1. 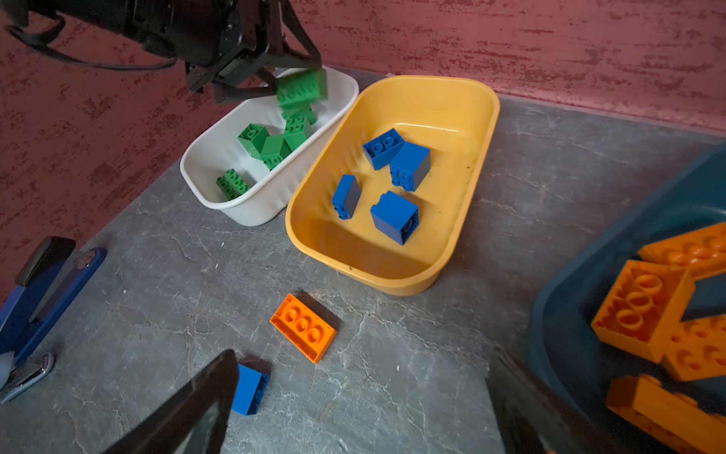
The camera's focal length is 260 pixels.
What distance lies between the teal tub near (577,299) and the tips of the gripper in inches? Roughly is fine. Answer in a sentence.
The gap between the jaw tips and the teal tub near (577,299) is about 9 in.

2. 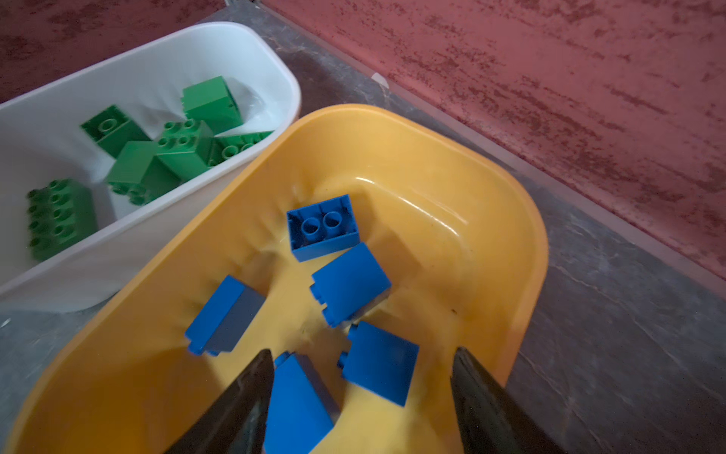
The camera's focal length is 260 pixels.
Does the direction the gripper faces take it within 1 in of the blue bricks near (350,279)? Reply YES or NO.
YES

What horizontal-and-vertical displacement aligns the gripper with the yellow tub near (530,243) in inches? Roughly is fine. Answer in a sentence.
Lining the jaws up with the yellow tub near (530,243) requires a translation of 3 in to the right and 1 in up.

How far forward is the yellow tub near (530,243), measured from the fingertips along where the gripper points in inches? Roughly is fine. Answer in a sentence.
Measured along the approach axis, the fingertips are short of the yellow tub near (530,243) by 2 in.

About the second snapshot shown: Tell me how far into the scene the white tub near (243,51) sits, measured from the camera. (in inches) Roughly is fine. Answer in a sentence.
The camera is separated from the white tub near (243,51) by 9 in.

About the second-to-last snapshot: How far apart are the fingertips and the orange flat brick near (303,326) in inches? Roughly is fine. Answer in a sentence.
The straight-line distance between the gripper tips and the orange flat brick near (303,326) is 7 in.

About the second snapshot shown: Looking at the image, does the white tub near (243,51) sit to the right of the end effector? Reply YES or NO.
NO

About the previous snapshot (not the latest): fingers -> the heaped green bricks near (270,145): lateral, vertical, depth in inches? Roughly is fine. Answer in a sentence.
The hand-frame displacement from the fingertips to the heaped green bricks near (270,145) is 5 in to the left, 0 in up and 12 in forward.

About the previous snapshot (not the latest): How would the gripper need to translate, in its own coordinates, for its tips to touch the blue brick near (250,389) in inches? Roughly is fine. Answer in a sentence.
The displacement from the fingertips to the blue brick near (250,389) in the end-effector frame is 4 in to the left, 6 in down and 3 in forward.

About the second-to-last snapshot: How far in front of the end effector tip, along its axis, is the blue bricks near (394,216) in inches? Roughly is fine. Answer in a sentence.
The gripper's remaining advance to be level with the blue bricks near (394,216) is 7 in.

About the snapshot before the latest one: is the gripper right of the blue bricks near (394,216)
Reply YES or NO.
NO

